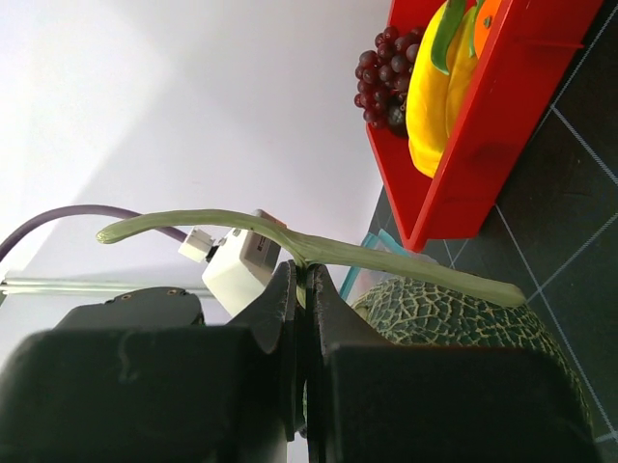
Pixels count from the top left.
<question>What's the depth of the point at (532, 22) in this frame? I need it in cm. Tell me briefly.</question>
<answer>Close to 25 cm.</answer>
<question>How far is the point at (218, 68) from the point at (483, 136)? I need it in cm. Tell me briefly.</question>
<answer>Best guess: 45 cm.</answer>
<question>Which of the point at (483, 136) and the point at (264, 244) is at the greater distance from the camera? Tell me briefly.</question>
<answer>Looks like the point at (483, 136).</answer>
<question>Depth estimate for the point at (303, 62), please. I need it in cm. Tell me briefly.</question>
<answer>Estimated at 60 cm.</answer>
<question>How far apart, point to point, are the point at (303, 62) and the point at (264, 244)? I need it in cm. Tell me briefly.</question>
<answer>Roughly 45 cm.</answer>
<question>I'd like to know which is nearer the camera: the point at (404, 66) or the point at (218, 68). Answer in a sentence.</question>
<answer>The point at (404, 66) sits closer.</answer>
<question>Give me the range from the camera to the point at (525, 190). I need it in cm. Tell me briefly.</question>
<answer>About 33 cm from the camera.</answer>
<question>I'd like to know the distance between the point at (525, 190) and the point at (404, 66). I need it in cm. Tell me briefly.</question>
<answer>Looks like 23 cm.</answer>
